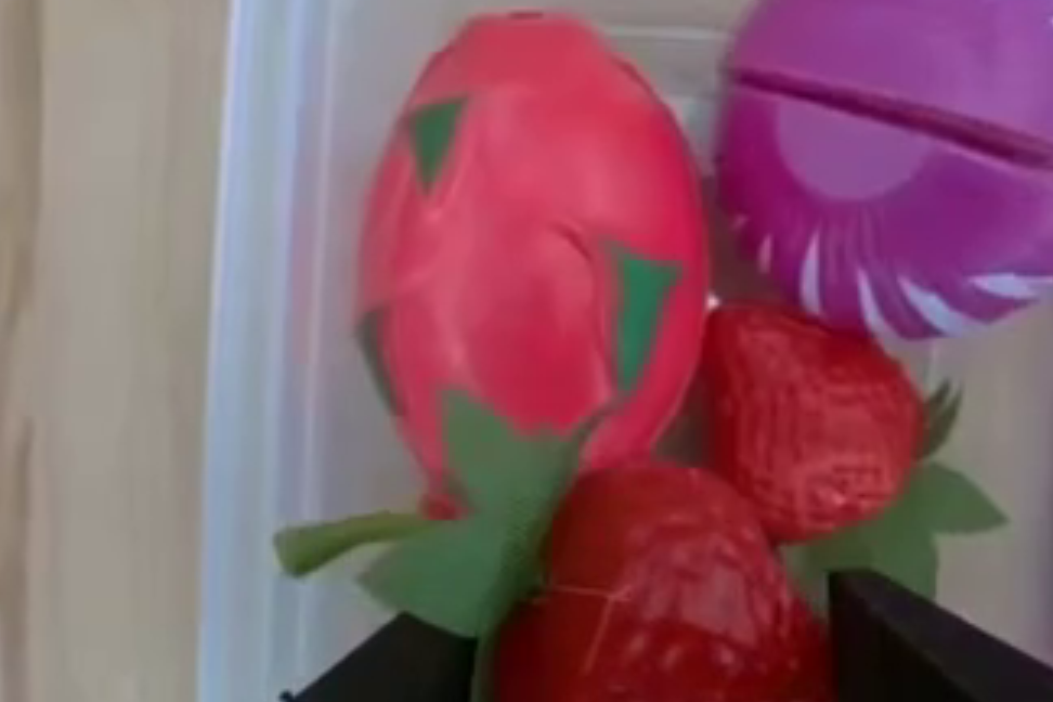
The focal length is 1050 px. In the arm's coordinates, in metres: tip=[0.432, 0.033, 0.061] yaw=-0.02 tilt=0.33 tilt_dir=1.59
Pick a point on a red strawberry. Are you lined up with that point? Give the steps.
Red strawberry: pixel (664, 671)
Spot straight below the gripper: (659, 613)
Error right in the picture ≈ -0.001 m
Error up in the picture ≈ -0.001 m
Picture right, in the arm's axes = (cos(yaw), sin(yaw)) = (cos(-0.02), sin(-0.02)) = (1.000, -0.020)
Picture up, in the arm's axes = (-sin(yaw), cos(yaw)) = (0.020, 1.000)
Move = error right × picture right + error up × picture up = -0.001 × (1.000, -0.020) + (-0.001) × (0.020, 1.000) = (-0.001, -0.001) m
Target = tip + move = (0.432, 0.033) + (-0.001, -0.001) = (0.431, 0.032) m
Length of the move = √((-0.001)² + (-0.001)²) = 0.001 m
Lined up (within 0.02 m)? 0.001 < 0.02, so yes
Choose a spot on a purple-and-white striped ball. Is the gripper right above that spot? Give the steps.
Purple-and-white striped ball: pixel (924, 115)
Spot straight below the gripper: (659, 613)
Error right in the picture ≈ 0.034 m
Error up in the picture ≈ 0.057 m
Picture right, in the arm's axes = (cos(yaw), sin(yaw)) = (cos(-0.02), sin(-0.02)) = (1.000, -0.020)
Picture up, in the arm's axes = (-sin(yaw), cos(yaw)) = (0.020, 1.000)
Move = error right × picture right + error up × picture up = 0.034 × (1.000, -0.020) + 0.057 × (0.020, 1.000) = (0.035, 0.056) m
Target = tip + move = (0.432, 0.033) + (0.035, 0.056) = (0.467, 0.089) m
Length of the move = √(0.035² + 0.056²) = 0.066 m
Lined up (within 0.02 m)? 0.066 ≥ 0.02, so no
